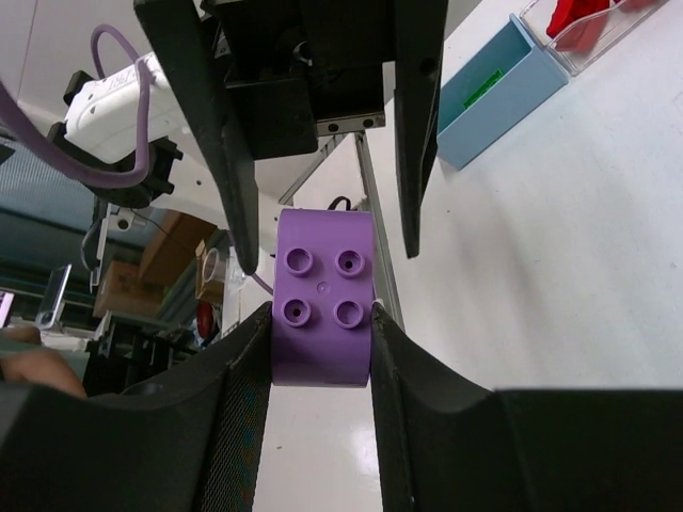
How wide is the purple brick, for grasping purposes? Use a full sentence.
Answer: A gripper closing on the purple brick needs an opening of about 3.1 centimetres.
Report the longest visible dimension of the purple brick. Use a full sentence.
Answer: The estimated length of the purple brick is 5.8 centimetres.
